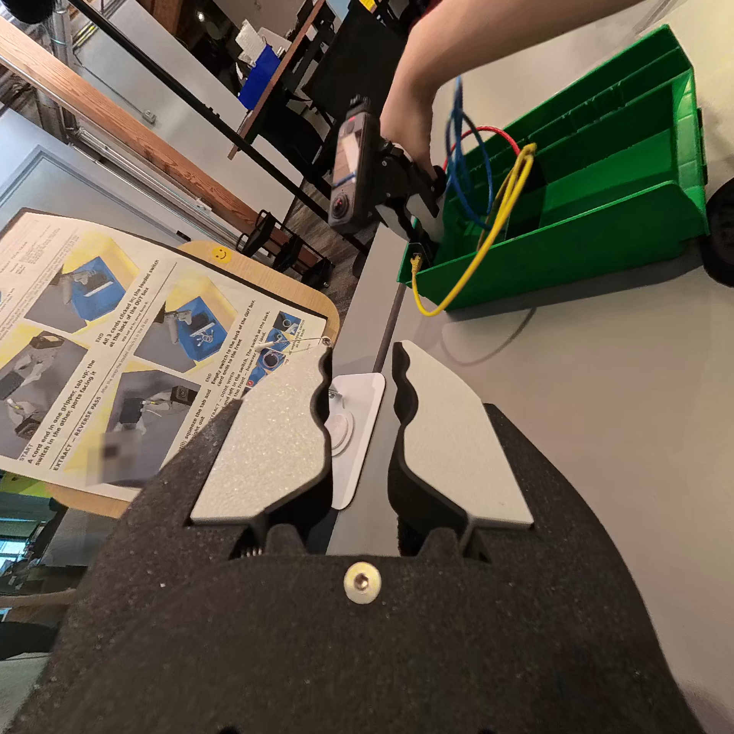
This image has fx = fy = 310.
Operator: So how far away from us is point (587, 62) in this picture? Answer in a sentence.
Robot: Point (587, 62) has a depth from the camera of 21.3 inches.
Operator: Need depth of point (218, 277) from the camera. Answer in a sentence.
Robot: In this image, the depth of point (218, 277) is roughly 15.9 inches.
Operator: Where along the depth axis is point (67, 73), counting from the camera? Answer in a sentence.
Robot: Point (67, 73) is at a depth of 80.4 inches.
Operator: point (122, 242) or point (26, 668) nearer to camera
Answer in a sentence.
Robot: Comparing point (122, 242) with point (26, 668), the nearer to the camera is point (122, 242).
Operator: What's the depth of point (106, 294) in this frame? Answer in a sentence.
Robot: The z-distance from the camera to point (106, 294) is 14.2 inches.
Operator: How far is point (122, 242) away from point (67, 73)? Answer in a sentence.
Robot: Between point (122, 242) and point (67, 73), the distance is 116.9 inches.
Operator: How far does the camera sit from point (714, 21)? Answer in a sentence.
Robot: Relative to the camera, point (714, 21) sits at a depth of 14.7 inches.
